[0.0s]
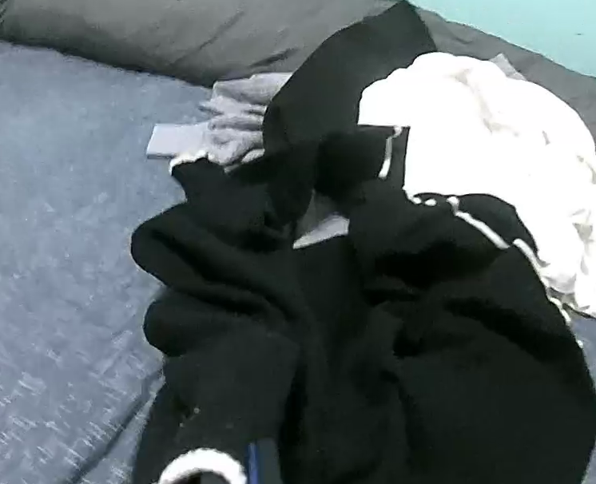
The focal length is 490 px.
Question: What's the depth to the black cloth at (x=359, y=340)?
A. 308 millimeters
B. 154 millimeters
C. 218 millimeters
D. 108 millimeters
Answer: A.

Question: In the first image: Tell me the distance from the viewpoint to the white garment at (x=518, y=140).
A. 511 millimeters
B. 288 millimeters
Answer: A.

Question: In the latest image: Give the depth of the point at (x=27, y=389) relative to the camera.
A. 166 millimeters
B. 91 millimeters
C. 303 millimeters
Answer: C.

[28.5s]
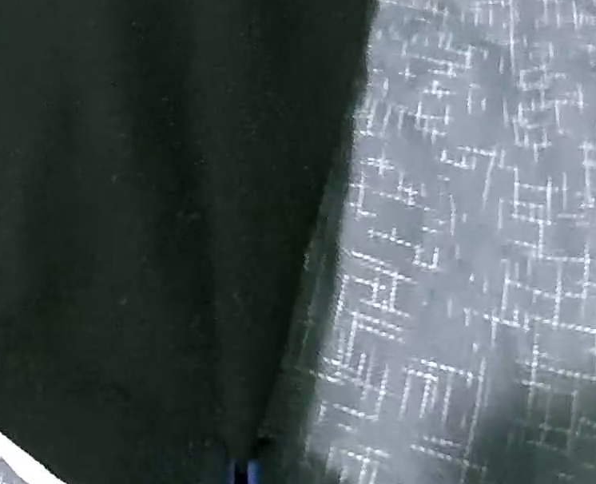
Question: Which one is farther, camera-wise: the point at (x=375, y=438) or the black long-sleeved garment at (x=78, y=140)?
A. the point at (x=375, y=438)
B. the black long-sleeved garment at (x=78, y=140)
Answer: B.

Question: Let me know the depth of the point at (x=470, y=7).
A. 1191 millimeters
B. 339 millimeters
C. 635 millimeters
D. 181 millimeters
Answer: D.

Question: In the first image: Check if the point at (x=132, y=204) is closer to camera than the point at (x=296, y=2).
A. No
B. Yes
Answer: B.

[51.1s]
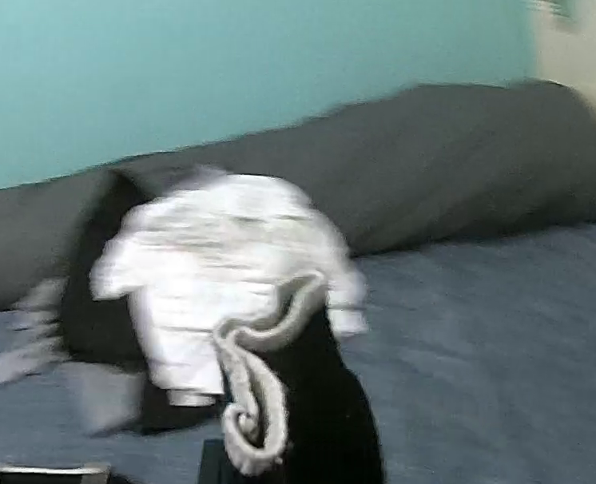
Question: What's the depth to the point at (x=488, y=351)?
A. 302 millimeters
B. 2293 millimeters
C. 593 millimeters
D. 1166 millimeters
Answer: C.

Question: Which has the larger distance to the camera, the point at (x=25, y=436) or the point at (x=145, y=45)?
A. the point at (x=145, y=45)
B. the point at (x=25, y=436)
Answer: A.

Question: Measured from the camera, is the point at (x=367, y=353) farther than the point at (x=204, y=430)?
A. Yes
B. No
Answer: A.

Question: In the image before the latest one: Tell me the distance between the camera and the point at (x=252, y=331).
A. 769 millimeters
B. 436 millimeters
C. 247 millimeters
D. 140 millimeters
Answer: D.

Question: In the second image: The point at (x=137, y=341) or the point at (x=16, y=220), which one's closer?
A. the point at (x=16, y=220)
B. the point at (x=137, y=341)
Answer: B.

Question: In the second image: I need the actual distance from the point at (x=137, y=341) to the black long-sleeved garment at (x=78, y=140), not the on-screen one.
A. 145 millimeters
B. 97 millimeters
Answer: B.

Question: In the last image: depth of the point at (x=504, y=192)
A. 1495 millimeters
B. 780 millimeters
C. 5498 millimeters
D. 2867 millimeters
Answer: B.

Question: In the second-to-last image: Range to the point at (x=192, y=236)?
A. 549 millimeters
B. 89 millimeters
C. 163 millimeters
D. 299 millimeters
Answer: C.

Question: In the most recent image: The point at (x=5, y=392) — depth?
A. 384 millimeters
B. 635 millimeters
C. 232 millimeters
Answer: B.

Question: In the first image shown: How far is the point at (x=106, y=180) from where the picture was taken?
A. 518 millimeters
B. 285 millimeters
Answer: A.

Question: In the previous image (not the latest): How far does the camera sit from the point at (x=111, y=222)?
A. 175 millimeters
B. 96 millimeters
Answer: A.

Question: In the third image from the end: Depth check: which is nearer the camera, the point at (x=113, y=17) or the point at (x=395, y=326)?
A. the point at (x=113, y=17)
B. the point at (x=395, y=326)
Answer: B.

